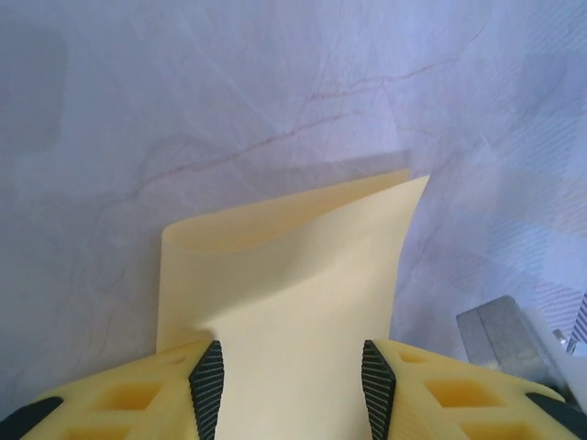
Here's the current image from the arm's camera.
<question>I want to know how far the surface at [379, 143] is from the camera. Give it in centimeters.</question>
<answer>11 cm.</answer>
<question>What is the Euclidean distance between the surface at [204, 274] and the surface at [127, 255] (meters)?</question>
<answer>0.02 m.</answer>
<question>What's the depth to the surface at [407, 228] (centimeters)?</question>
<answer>14 cm.</answer>
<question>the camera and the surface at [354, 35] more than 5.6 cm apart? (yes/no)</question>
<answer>Yes.</answer>
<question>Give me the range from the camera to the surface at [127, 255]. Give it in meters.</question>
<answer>0.07 m.</answer>
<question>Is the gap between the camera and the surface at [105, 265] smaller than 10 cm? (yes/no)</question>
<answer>Yes.</answer>
